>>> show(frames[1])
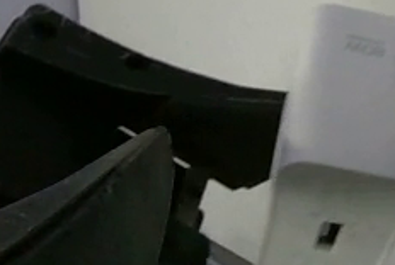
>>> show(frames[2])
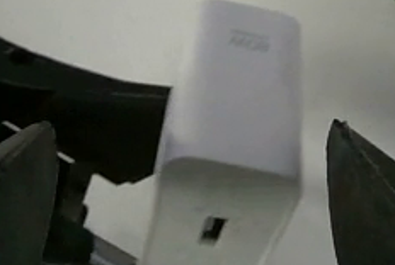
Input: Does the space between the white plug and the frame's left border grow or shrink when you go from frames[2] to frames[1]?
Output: grow
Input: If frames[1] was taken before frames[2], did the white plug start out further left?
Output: no
